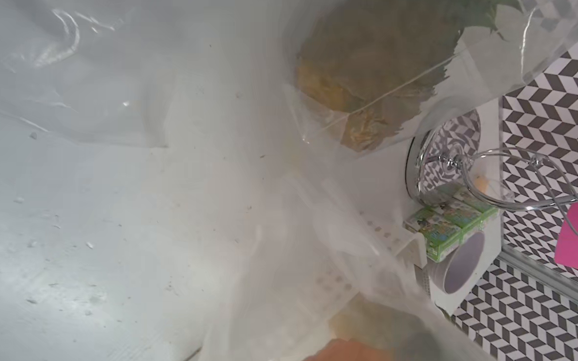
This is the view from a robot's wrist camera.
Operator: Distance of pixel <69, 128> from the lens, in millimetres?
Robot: 231
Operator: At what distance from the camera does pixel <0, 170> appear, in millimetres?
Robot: 221
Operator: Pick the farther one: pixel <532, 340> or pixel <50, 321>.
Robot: pixel <532, 340>
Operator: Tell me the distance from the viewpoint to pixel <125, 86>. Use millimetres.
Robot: 239
